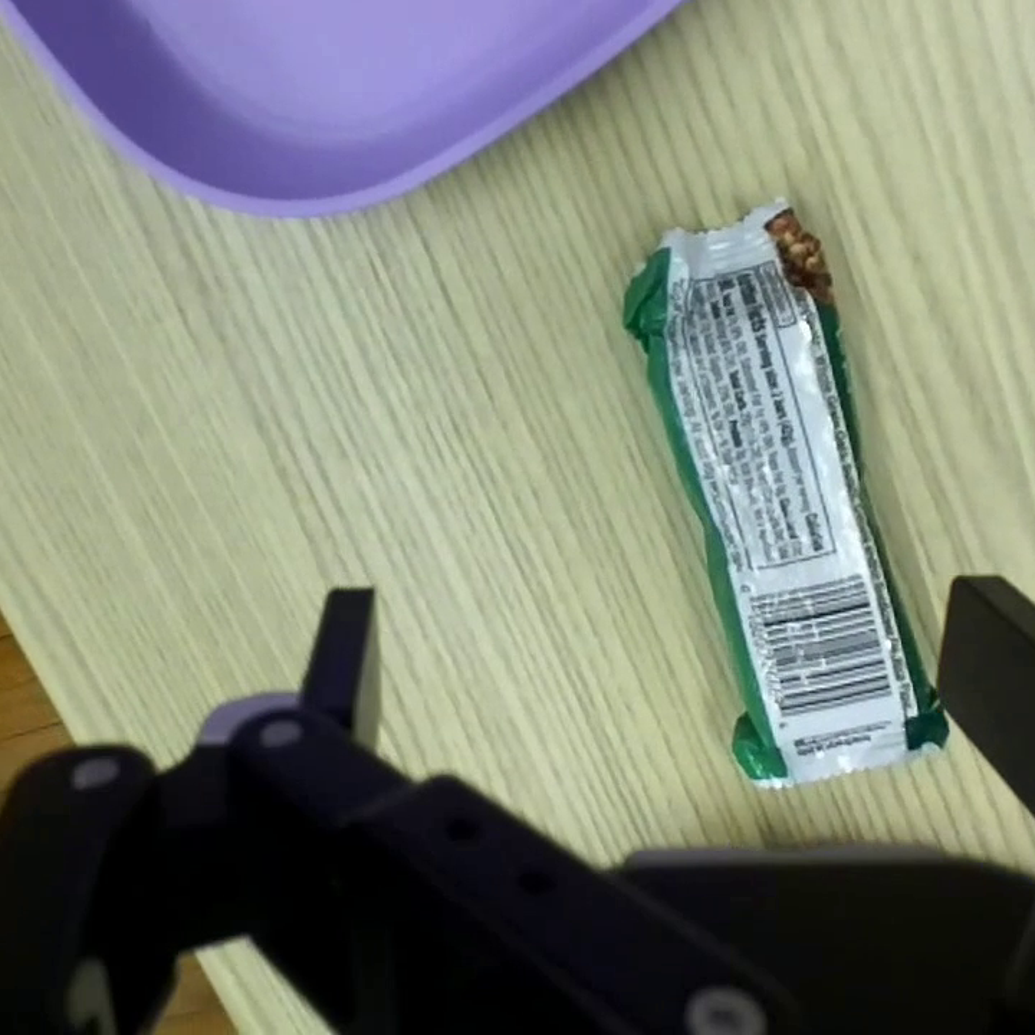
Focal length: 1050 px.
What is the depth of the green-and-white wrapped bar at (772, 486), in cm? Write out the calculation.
Physical span ≈ 13.1 cm
Edges: (704, 230), (848, 772)
Apparent span = √((848 - 704)² + (772 - 230)²) = 561 px
Depth = focal length · physical span / apparent span = 1050 · 13.1 / 561 = 24.5 cm
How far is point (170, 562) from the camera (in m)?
0.29
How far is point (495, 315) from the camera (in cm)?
25.3
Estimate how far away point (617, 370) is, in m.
0.25
